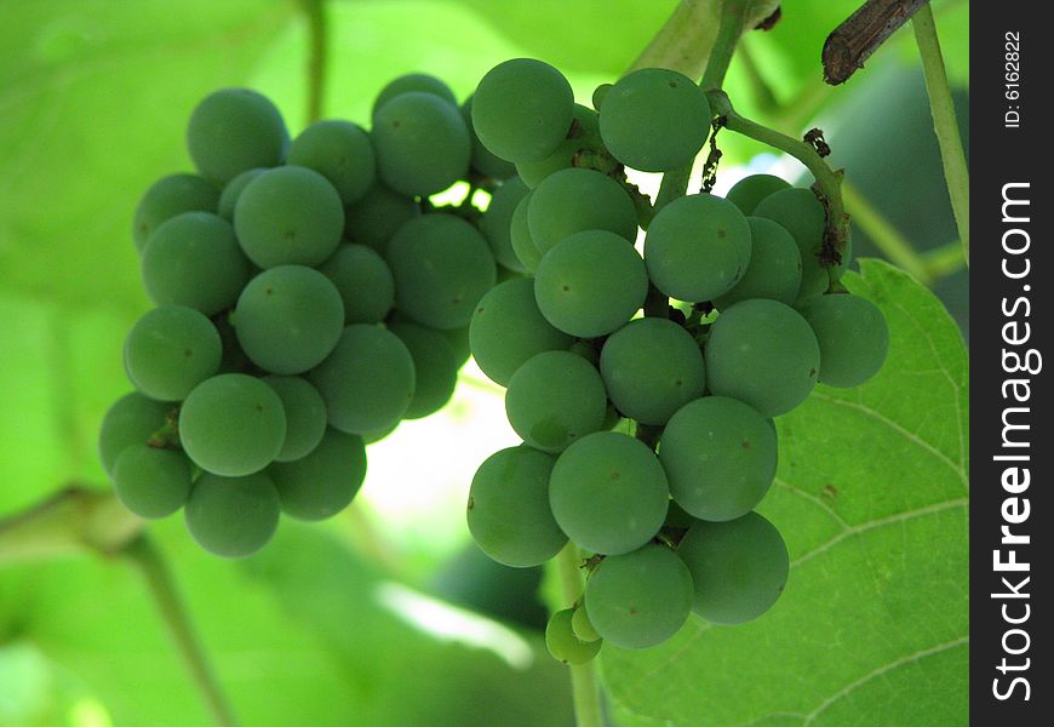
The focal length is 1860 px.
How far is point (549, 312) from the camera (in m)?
0.27
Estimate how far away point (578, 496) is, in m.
0.25
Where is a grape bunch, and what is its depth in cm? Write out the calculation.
Pixel: (651, 375)
Endpoints: (631, 74), (665, 636)
Size in pixels = sqrt((665 - 631)^2 + (636 - 74)^2) = 563 px
Actual size: about 8.0 cm
Distance from the camera = focal length * actual size / size in pixels = 1860 * 8.0 / 563 = 26.4 cm
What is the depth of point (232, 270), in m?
0.32
